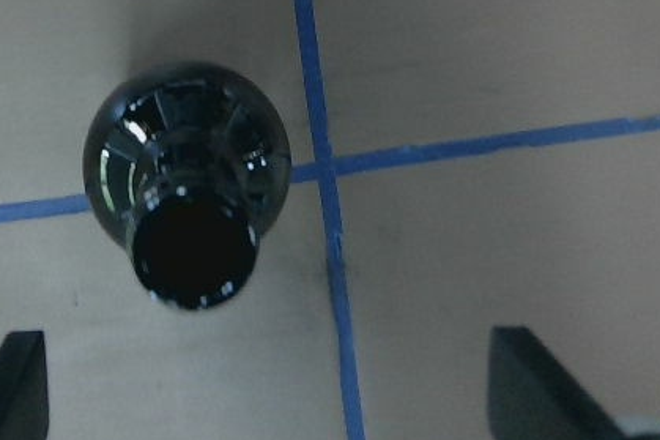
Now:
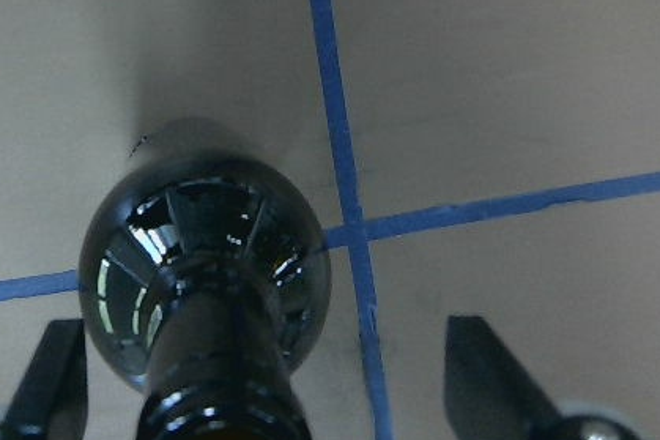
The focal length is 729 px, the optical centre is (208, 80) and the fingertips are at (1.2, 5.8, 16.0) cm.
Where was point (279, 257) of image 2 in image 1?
[249, 147]
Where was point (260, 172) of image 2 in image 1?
[238, 80]
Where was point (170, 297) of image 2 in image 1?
[155, 165]
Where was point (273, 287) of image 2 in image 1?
[243, 167]
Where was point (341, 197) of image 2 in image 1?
[313, 136]
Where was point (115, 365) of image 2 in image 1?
[117, 236]
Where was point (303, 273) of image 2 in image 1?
[267, 166]
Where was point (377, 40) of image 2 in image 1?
out of view
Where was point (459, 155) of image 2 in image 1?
[419, 101]
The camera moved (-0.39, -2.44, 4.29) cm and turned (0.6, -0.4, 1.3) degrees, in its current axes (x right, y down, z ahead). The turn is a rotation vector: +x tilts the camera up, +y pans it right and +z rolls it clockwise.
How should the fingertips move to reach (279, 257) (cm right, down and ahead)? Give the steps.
In image 1: (249, 147)
Lens distortion: small
Without the rotation = (249, 147) rotated by (-0.6, 0.4, -1.3) degrees = (256, 154)
Parallax in y = 154 - 257 = -103 px
Pixels from centre = 154 - 80 = 74 px
Depth = (focal length · move down - pixels from centre · move ahead) / parallax = (729 · (-2.44) - 74 · 4.29) / (-103) = (-1778.76 - 317.46) / (-103) = -2096.22 / (-103) = 20.4 cm
Right of the camera = (x - centre x) · depth / focal length = (279 - 208) · 20.4 / 729 = 2.0 cm
Down from the camera = (y - centre y) · depth / focal length = (257 - 80) · 20.4 / 729 = 5.0 cm
Offset = (right, down, depth) - fingertips = (2.0, 5.0, 20.4) - (1.2, 5.8, 16.0) = (0.8, -0.8, 4.4) cm
Between the fingers? no
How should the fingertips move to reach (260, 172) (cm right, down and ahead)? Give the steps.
In image 1: (238, 80)
Lens distortion: small
Without the rotation = (238, 80) rotated by (-0.6, 0.4, -1.3) degrees = (243, 87)
Parallax in y = 87 - 172 = -85 px
Pixels from centre = 87 - 80 = 7 px
Depth = (focal length · move down - pixels from centre · move ahead) / parallax = (729 · (-2.44) - 7 · 4.29) / (-85) = (-1778.76 - 30.03) / (-85) = -1808.79 / (-85) = 21.3 cm
Right of the camera = (x - centre x) · depth / focal length = (260 - 208) · 21.3 / 729 = 1.5 cm
Down from the camera = (y - centre y) · depth / focal length = (172 - 80) · 21.3 / 729 = 2.7 cm
Offset = (right, down, depth) - fingertips = (1.5, 2.7, 21.3) - (1.2, 5.8, 16.0) = (0.3, -3.1, 5.3) cm
Between the fingers? no
